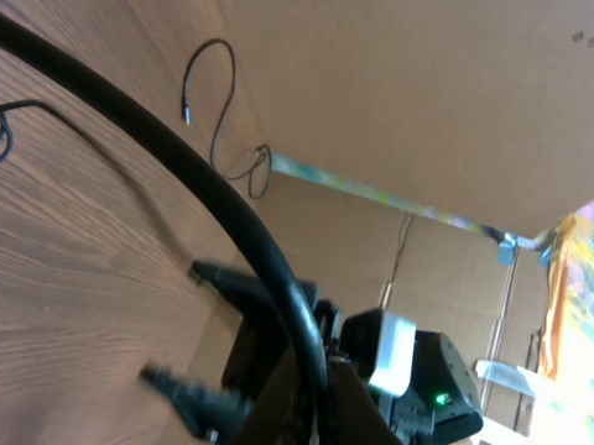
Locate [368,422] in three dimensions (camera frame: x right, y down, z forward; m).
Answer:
(0.011, 0.030, 0.060)

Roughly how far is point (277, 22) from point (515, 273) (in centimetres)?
86.9

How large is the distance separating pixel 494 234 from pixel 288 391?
3.793ft

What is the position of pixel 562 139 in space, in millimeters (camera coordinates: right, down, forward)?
(449, -141, 648)

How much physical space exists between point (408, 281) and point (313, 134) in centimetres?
46.9

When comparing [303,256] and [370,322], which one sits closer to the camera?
[370,322]

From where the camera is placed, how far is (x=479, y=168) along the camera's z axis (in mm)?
834

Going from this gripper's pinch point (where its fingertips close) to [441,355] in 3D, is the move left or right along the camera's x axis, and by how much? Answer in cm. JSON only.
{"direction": "right", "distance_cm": 9.8}

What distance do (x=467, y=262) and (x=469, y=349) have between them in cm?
22.7

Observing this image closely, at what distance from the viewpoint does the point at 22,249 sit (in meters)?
0.441

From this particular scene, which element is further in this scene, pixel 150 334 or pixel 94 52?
pixel 150 334

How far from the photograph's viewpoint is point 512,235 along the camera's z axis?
1078 millimetres

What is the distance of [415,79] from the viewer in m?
0.653

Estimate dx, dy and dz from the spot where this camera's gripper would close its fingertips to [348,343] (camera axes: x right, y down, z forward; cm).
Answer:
(2.7, 4.0, 15.0)

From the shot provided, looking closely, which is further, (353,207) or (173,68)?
(353,207)

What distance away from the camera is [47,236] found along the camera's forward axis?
0.469 m

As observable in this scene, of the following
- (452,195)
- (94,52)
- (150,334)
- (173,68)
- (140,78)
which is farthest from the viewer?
(452,195)

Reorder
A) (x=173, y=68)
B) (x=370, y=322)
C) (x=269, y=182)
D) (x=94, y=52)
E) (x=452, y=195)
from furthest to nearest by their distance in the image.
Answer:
(x=269, y=182) → (x=452, y=195) → (x=173, y=68) → (x=94, y=52) → (x=370, y=322)

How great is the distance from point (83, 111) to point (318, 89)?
44.6 centimetres

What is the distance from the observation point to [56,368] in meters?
0.558

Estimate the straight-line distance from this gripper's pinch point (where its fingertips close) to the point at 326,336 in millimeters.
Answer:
179

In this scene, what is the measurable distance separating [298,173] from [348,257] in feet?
0.954

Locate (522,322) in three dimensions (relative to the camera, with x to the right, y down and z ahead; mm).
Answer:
(591, 260, 1011)

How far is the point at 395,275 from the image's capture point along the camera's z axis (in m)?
1.086

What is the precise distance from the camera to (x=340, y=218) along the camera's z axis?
1153 millimetres

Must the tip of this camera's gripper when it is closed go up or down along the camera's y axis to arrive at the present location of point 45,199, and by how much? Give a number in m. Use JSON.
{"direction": "up", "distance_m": 0.059}

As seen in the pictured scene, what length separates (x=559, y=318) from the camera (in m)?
1.004
